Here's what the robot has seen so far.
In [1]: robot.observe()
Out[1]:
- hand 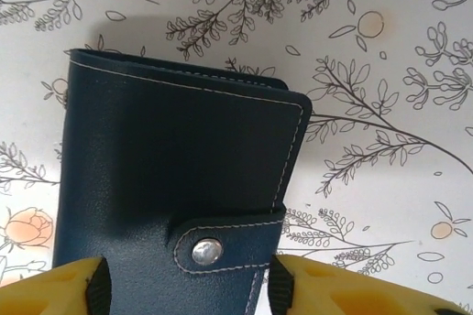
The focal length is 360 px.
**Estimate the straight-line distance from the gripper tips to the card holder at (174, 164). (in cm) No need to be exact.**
The straight-line distance between the gripper tips and the card holder at (174, 164) is 3 cm.

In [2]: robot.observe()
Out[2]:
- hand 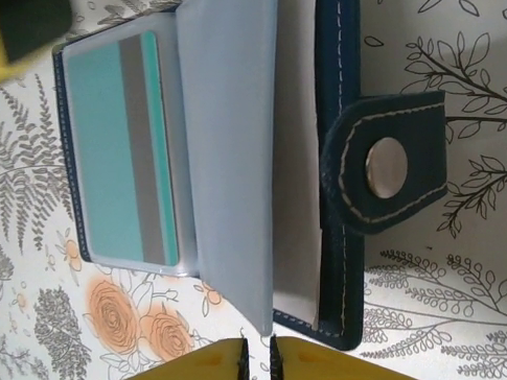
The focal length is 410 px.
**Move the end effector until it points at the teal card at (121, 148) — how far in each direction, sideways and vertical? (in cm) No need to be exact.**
Lining up the fingers on the teal card at (121, 148) means moving them 5 cm left and 2 cm up.

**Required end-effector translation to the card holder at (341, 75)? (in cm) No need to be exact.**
Seen from the gripper's frame, the fingertips reach the card holder at (341, 75) by moving 2 cm right, 6 cm up and 2 cm forward.

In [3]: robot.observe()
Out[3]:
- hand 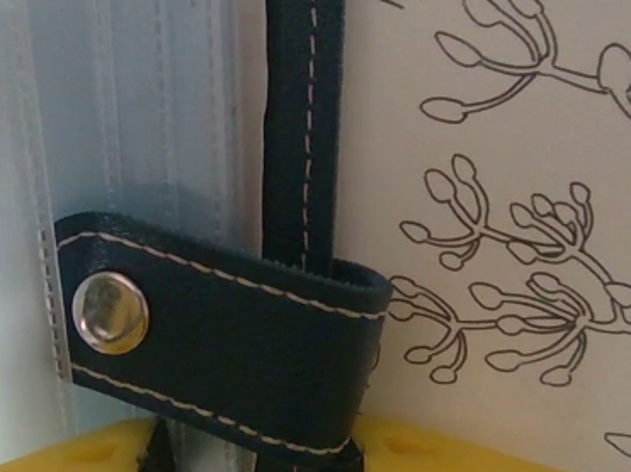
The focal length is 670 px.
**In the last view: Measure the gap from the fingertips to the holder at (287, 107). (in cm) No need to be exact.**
From the fingertips, the distance to the holder at (287, 107) comes to 5 cm.

